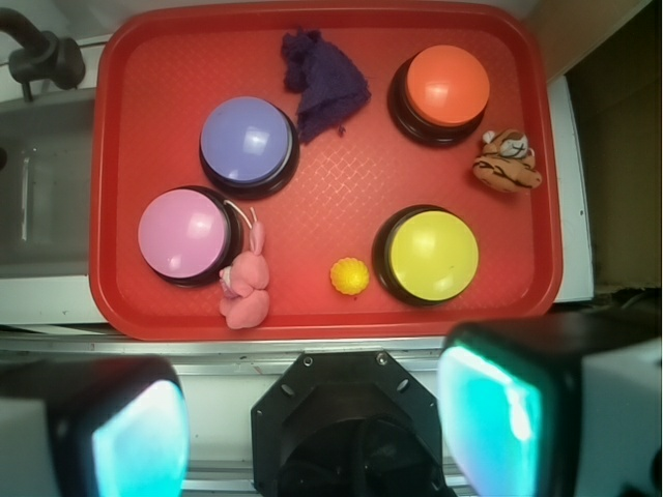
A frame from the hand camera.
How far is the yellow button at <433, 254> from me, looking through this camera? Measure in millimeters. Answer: about 259 mm
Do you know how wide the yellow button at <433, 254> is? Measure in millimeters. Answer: about 68 mm
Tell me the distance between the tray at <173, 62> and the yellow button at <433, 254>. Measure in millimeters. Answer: about 285 mm
